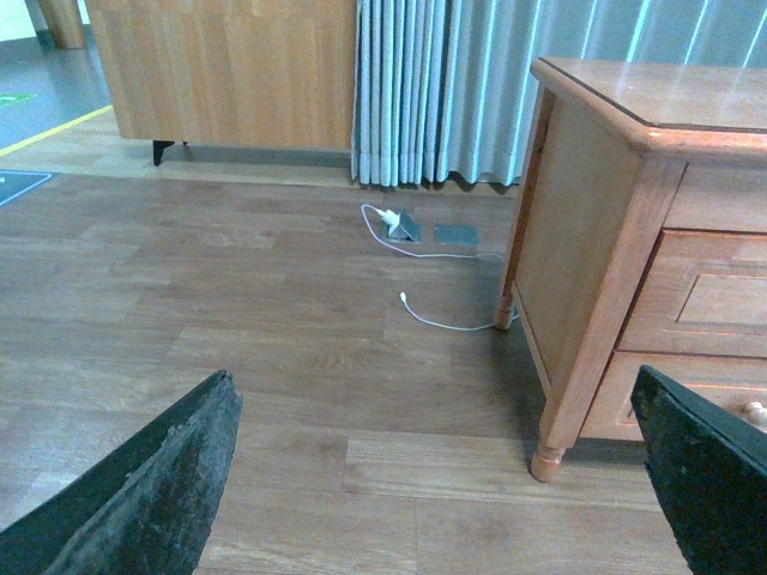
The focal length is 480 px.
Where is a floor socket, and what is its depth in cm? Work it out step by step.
Pixel: (456, 236)
Opposite edges: (434, 234), (477, 236)
Span in pixels = √((477 − 434)² + (236 − 234)²) = 43 px
Real span ≈ 12.5 cm
Depth = focal length × real span / span in pixels = 480 × 12.5 / 43 = 139.5 cm
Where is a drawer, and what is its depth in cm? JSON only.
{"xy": [719, 300], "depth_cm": 49.5}
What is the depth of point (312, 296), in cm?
109.3
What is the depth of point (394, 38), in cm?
137.2
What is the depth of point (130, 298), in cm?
105.6
